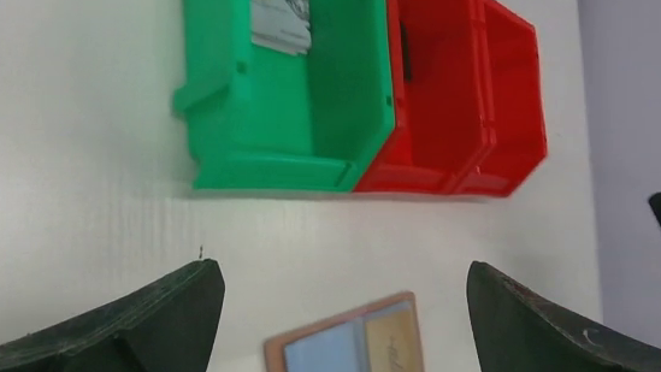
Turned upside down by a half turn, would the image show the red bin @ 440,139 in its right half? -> No.
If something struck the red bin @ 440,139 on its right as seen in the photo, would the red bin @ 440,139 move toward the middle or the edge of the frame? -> The middle.
